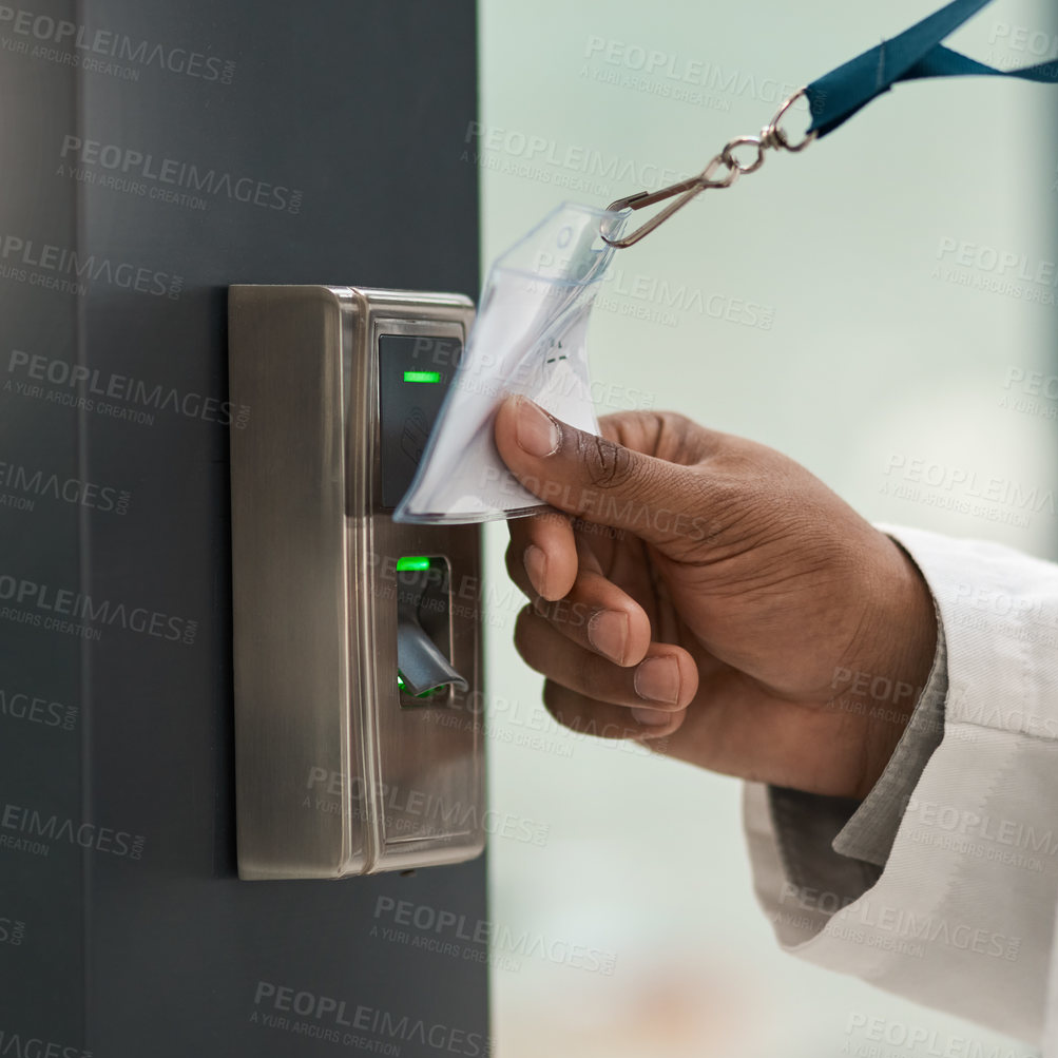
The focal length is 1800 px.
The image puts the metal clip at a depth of 43 cm.
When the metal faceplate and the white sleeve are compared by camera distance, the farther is the white sleeve.
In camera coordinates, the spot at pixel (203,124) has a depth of 40 cm.
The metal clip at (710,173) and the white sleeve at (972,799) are 20 cm apart.
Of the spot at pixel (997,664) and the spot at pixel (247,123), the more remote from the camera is the spot at pixel (997,664).
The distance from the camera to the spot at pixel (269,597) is 41 cm.
